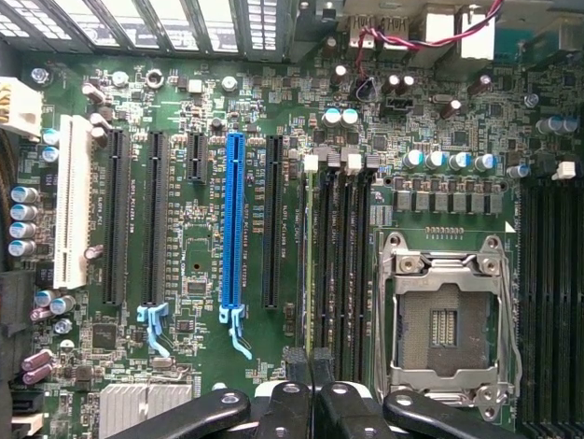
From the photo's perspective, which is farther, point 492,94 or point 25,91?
point 492,94

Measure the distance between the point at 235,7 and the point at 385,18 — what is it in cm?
8.2

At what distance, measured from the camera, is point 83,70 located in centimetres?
19.6

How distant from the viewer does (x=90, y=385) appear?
19.2 centimetres

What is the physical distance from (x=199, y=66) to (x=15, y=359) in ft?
0.577

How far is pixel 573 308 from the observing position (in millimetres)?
207

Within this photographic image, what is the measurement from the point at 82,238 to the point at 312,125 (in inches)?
5.30

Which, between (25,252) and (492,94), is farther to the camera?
(492,94)

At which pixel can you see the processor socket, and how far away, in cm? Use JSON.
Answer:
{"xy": [444, 319], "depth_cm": 20.2}

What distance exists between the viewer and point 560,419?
0.662 feet

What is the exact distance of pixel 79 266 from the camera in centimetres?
18.5

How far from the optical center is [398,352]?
19.9cm

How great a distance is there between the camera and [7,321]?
0.171 m

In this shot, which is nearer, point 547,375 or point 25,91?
point 25,91

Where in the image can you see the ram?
[309, 256]

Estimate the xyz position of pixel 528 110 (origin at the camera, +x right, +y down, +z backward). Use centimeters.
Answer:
(13.7, -6.3, -21.1)

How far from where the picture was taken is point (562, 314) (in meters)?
0.205

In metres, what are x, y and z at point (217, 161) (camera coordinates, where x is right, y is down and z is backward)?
(-0.040, -0.032, -0.199)

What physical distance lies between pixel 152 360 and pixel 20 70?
170mm
